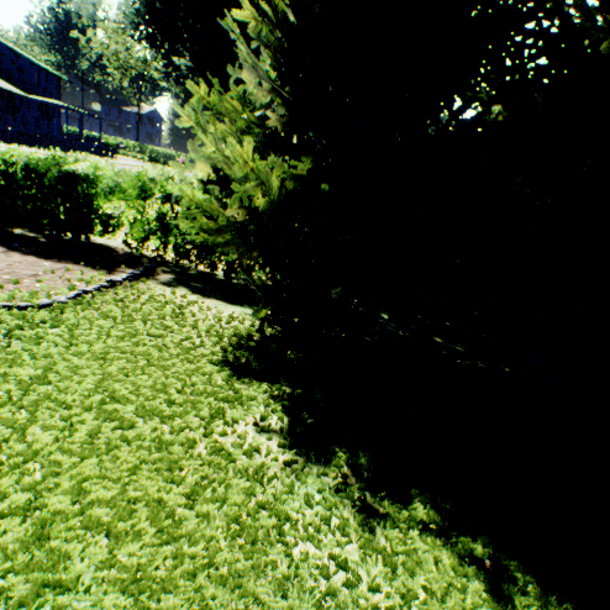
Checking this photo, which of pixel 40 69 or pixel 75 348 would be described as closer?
pixel 75 348

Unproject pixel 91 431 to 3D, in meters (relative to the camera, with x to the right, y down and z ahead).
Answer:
(-1.89, 1.14, 3.49)

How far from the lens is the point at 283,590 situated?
8.02 ft

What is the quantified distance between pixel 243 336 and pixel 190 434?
8.45 ft

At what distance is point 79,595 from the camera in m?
2.19

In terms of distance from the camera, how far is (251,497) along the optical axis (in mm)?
3161

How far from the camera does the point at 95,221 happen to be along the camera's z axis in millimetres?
9778

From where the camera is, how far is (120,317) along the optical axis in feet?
20.2

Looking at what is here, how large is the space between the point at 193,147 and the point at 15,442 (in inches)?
143

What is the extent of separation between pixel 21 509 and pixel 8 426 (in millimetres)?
1020

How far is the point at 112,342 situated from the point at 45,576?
10.8 feet

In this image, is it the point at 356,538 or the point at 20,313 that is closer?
the point at 356,538

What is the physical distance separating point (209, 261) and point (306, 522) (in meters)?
6.84

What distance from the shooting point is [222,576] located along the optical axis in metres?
2.50

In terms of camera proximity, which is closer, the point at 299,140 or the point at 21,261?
the point at 299,140

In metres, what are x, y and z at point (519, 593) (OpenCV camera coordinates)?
(1.61, 2.17, 2.77)

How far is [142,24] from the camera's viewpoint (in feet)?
83.8

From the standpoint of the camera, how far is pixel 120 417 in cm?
377

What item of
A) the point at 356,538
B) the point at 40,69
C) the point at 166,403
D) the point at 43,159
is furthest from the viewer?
the point at 40,69

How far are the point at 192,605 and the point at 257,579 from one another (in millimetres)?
428

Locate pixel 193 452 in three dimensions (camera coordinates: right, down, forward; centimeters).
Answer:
(-102, 136, 356)

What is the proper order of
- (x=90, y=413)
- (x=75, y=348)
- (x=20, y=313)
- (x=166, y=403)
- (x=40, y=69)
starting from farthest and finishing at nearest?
(x=40, y=69) → (x=20, y=313) → (x=75, y=348) → (x=166, y=403) → (x=90, y=413)

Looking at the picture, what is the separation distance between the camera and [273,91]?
572 centimetres
